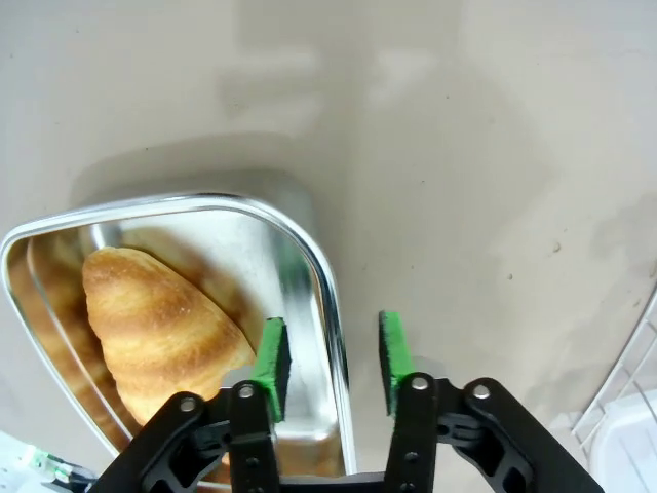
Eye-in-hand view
more distant of pixel (553, 366) / pixel (141, 141): Pixel (553, 366)
pixel (519, 393) depth from viewpoint: 19.9 centimeters
pixel (279, 314) depth value: 16.7 centimeters
camera-to-pixel (416, 347) distance: 17.9 centimeters
pixel (353, 83) or pixel (290, 279) in front: Pixel (353, 83)
